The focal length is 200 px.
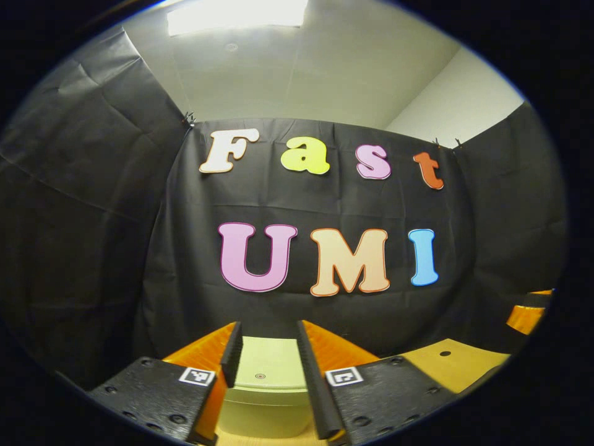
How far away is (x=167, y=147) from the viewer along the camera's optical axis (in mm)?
716

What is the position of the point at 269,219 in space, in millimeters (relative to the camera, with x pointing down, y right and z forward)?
(-15, -106, 754)

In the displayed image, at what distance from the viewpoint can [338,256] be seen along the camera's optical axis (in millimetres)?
737

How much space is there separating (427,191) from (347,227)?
20.60 inches

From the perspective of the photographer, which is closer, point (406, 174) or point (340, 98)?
point (406, 174)

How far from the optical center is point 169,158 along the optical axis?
2.456 feet

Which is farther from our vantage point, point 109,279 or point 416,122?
point 416,122

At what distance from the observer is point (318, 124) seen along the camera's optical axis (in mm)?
980

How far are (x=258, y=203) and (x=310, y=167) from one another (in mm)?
310

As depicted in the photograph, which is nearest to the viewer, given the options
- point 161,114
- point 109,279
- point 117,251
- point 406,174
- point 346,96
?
point 109,279

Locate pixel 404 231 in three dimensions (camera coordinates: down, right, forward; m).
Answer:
(0.040, 0.484, 0.784)

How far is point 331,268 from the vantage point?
0.72 metres

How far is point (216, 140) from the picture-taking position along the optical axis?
2.869 ft

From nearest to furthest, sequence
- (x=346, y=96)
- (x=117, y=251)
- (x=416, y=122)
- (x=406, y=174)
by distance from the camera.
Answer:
(x=117, y=251), (x=406, y=174), (x=416, y=122), (x=346, y=96)

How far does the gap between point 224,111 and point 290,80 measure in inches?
36.72

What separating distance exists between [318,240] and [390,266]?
13.09 inches

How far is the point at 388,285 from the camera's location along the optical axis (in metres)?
0.71

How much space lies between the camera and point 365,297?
692 millimetres

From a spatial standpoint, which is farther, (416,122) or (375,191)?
(416,122)

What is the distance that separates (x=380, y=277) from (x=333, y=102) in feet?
7.27

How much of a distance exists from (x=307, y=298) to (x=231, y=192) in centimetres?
57.0

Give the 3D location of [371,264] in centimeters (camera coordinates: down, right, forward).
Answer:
(18.8, 30.5, 73.6)

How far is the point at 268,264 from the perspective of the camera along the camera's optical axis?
2.305 ft
